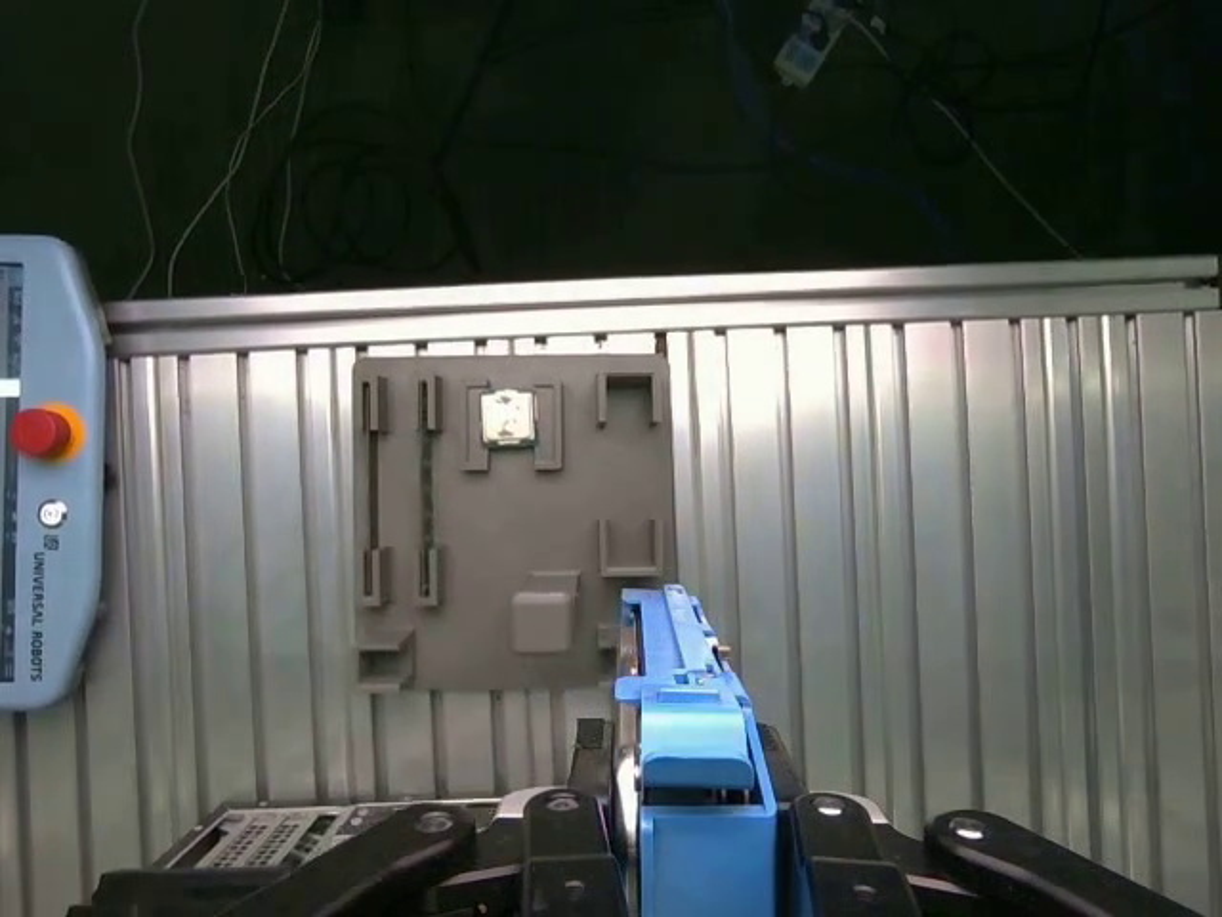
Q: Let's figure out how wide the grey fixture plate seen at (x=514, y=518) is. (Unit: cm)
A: Best guess: 20.7 cm.
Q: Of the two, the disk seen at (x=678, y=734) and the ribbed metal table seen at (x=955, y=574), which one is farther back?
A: That's the ribbed metal table.
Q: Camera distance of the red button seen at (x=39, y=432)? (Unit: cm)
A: Depth: 44.4 cm.
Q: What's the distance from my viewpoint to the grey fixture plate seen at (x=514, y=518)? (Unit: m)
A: 0.494 m from the camera.
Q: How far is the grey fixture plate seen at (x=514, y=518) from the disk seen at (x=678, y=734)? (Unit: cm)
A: Somewhere around 38.7 cm.
